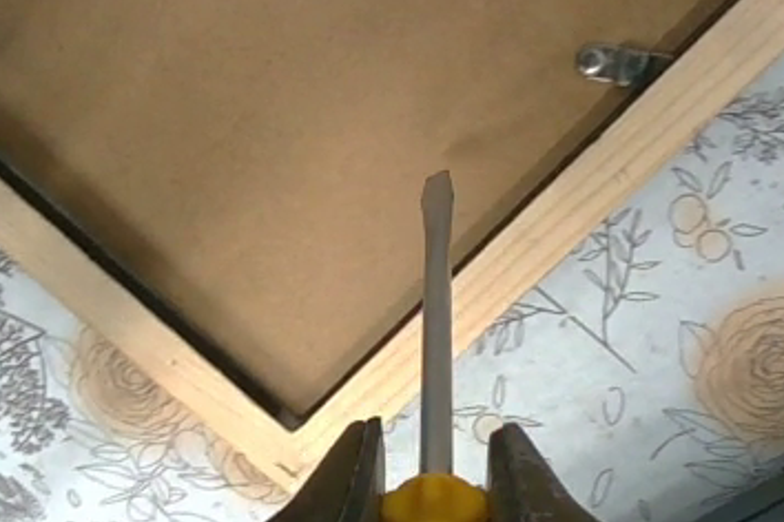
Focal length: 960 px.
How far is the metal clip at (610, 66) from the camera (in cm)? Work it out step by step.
Actual size ≈ 2.1 cm
Edges: (574, 66), (667, 66)
Size in pixels = 667 - 574 = 93 px
Depth = focal length · actual size / size in pixels = 960 · 2.1 / 93 = 21.7 cm
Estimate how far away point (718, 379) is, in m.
0.249
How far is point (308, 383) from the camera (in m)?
0.252
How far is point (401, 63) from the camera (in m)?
0.219
